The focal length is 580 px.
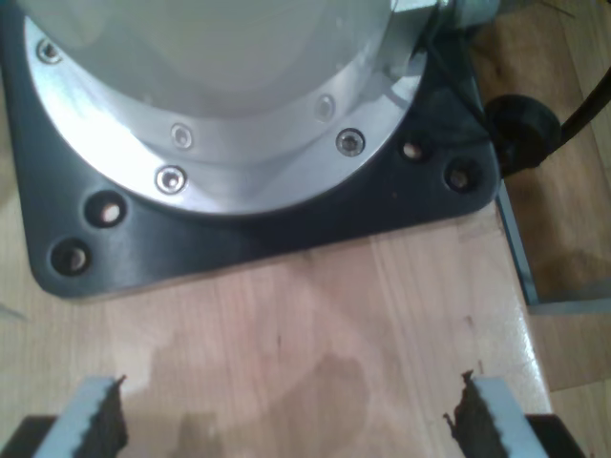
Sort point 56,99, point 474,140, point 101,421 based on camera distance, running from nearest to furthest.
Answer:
point 101,421, point 56,99, point 474,140

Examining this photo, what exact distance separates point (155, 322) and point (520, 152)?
5.20 inches

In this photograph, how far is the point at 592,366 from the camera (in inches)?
35.47

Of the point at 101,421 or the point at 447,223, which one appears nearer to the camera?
the point at 101,421

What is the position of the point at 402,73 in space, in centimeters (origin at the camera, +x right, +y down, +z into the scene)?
(2.5, -4.2, 15.6)

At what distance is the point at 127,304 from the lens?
18.6cm

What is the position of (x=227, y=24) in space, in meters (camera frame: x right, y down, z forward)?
(-0.010, -0.027, 0.077)

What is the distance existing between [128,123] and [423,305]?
0.111 meters

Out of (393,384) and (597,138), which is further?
(597,138)

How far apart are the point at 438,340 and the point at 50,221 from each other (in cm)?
12.8

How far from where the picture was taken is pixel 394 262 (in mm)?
191

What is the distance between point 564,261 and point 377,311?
83.9 cm

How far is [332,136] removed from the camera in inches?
5.66

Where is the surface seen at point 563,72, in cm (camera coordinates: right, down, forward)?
(43.1, -27.1, 98.5)

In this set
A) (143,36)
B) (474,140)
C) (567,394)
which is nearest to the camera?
(143,36)

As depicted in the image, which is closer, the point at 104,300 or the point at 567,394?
the point at 104,300

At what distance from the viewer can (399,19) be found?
0.108 meters

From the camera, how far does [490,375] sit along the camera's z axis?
119 millimetres

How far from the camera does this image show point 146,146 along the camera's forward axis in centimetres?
13.6

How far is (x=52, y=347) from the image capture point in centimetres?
18.4

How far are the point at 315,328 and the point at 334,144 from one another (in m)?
0.066

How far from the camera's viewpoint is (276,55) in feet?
0.291

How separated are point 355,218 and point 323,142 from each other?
4.9 centimetres
